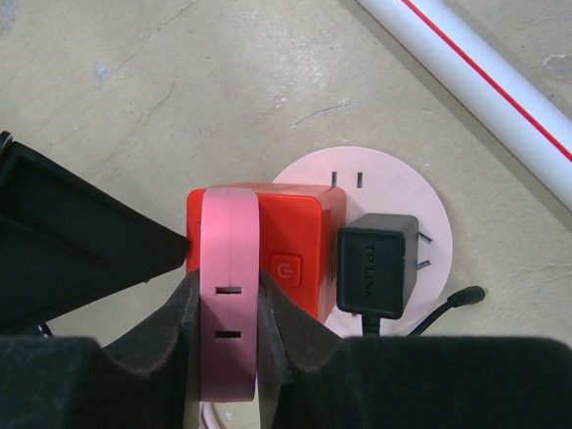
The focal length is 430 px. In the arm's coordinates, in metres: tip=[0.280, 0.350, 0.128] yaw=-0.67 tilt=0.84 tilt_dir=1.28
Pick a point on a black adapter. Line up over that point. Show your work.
Black adapter: pixel (374, 268)
Spot straight below the gripper: (306, 235)
Offset right in the picture ≈ 0.046 m
Offset up in the picture ≈ 0.000 m
Picture right, in the arm's axes = (cos(yaw), sin(yaw)) = (cos(-0.67), sin(-0.67)) = (0.784, -0.621)
Picture up, in the arm's axes = (-sin(yaw), cos(yaw)) = (0.621, 0.784)
Move = offset right × picture right + offset up × picture up = 0.046 × (0.784, -0.621) + 0.000 × (0.621, 0.784) = (0.036, -0.029) m
Target = tip + move = (0.280, 0.350) + (0.036, -0.029) = (0.316, 0.321) m
Length of the move = √(0.036² + (-0.029)²) = 0.046 m
Lined up before the move (within 0.02 m)? 0.046 ≥ 0.02, so no
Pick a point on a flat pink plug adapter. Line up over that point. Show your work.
Flat pink plug adapter: pixel (228, 254)
Spot straight below the gripper: (306, 235)
Offset right in the picture ≈ 0.013 m (measured parallel to the ground, though from here the point appears left of the landing spot)
Offset up in the picture ≈ 0.013 m (measured parallel to the ground, though from here the point appears below the landing spot)
Picture right, in the arm's axes = (cos(yaw), sin(yaw)) = (cos(-0.67), sin(-0.67)) = (0.784, -0.621)
Picture up, in the arm's axes = (-sin(yaw), cos(yaw)) = (0.621, 0.784)
Move = offset right × picture right + offset up × picture up = 0.013 × (0.784, -0.621) + 0.013 × (0.621, 0.784) = (0.018, 0.002) m
Target = tip + move = (0.280, 0.350) + (0.018, 0.002) = (0.298, 0.352) m
Length of the move = √(0.018² + 0.002²) = 0.018 m
Lined up before the move (within 0.02 m)? 0.018 < 0.02, so yes
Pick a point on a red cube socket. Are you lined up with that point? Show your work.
Red cube socket: pixel (294, 243)
Spot straight below the gripper: (306, 235)
Offset right in the picture ≈ 0.019 m (measured parallel to the ground, though from here the point appears left of the landing spot)
Offset up in the picture ≈ 0.010 m
Picture right, in the arm's axes = (cos(yaw), sin(yaw)) = (cos(-0.67), sin(-0.67)) = (0.784, -0.621)
Picture up, in the arm's axes = (-sin(yaw), cos(yaw)) = (0.621, 0.784)
Move = offset right × picture right + offset up × picture up = 0.019 × (0.784, -0.621) + 0.010 × (0.621, 0.784) = (0.021, -0.004) m
Target = tip + move = (0.280, 0.350) + (0.021, -0.004) = (0.301, 0.346) m
Length of the move = √(0.021² + (-0.004)²) = 0.021 m
Lined up (within 0.02 m)? 0.021 ≥ 0.02, so no
